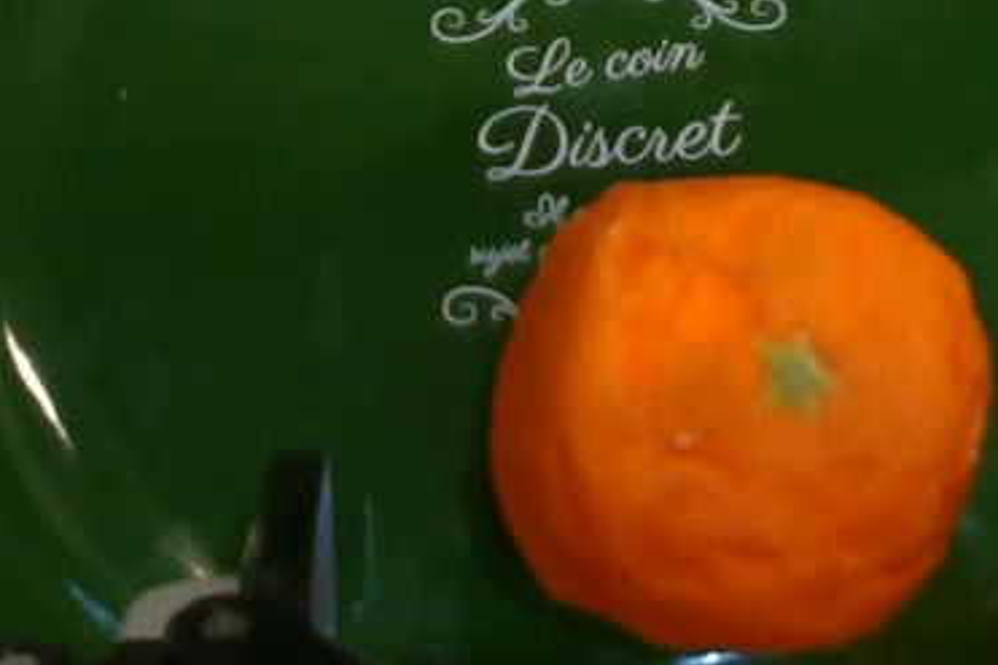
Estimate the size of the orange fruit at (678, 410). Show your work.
Actual size ≈ 6.2 cm
Endpoints: (494, 404), (986, 422)
Apparent size = √((986 − 494)² + (422 − 404)²) = 492 px
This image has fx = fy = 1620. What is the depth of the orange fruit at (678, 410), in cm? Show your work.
Depth = focal length × actual size / apparent size = 1620 × 6.2 / 492 = 20.4 cm
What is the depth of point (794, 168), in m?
0.25
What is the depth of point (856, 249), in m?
0.20
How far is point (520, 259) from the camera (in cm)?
24.5
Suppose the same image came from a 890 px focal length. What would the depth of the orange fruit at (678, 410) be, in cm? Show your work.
Depth = focal length × actual size / apparent size = 890 × 6.2 / 492 = 11.2 cm
